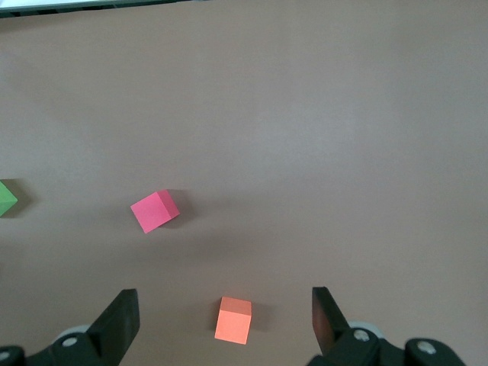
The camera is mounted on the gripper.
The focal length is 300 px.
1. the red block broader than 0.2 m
no
